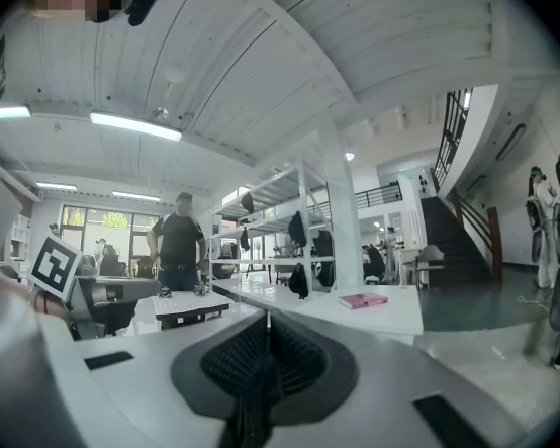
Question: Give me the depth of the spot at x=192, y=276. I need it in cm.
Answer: 151.5 cm

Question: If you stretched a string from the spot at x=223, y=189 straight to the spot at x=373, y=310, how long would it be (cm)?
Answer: 368.4 cm

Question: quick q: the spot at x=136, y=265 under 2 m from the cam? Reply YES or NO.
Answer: NO

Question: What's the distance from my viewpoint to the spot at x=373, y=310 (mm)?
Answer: 613 mm

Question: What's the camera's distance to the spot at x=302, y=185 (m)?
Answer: 1.262 m

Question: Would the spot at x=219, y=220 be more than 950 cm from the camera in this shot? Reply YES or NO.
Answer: NO

